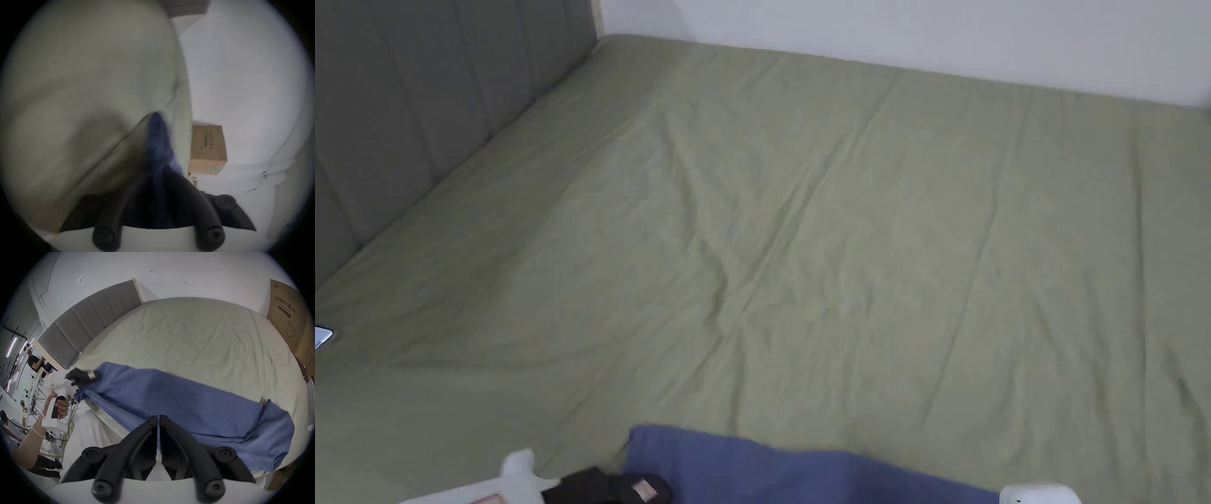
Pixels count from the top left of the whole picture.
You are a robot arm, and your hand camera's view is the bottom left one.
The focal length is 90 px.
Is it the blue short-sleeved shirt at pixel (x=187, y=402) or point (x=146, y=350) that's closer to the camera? blue short-sleeved shirt at pixel (x=187, y=402)
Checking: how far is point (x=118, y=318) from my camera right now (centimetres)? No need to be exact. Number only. 75
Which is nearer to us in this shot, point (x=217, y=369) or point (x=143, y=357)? point (x=217, y=369)
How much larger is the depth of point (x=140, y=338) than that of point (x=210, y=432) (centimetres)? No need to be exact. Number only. 23
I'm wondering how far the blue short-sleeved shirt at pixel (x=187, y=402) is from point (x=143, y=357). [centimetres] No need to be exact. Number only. 19
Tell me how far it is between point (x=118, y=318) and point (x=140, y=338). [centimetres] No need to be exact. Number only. 65
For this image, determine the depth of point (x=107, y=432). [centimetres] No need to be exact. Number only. 22
